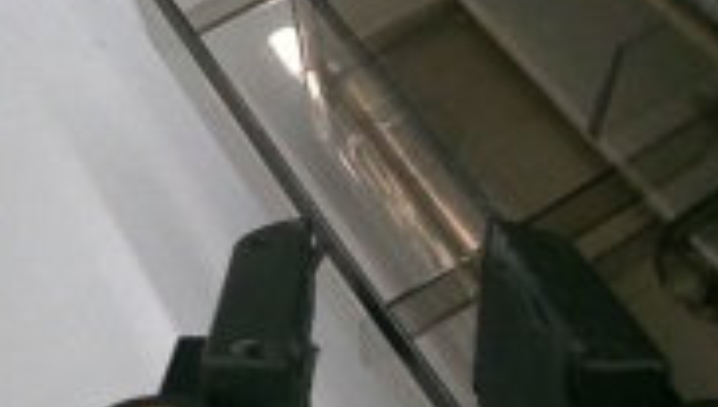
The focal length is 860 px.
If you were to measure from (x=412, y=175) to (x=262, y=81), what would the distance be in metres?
0.042

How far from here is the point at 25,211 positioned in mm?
189

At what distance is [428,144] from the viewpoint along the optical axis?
0.599 feet

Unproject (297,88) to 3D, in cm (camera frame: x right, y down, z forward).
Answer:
(-1.4, -2.6, 19.5)

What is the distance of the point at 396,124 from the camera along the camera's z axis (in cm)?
18.6

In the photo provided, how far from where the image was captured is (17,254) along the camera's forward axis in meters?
0.184

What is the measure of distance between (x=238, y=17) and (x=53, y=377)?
9.1 centimetres

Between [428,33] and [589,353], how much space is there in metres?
0.132

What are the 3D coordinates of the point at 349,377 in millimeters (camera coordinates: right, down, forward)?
(-2, 34, 165)

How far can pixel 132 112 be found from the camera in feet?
0.657

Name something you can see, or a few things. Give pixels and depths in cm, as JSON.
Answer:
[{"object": "slightly pulled-out drawer", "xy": [345, 179], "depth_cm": 18.5}]

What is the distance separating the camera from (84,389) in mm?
168

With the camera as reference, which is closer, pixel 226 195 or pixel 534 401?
pixel 534 401

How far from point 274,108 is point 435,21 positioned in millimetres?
41

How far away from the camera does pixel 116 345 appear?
172 millimetres

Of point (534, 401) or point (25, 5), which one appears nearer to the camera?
point (534, 401)

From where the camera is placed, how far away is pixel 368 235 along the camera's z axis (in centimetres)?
17.9

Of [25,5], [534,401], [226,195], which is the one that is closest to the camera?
[534,401]
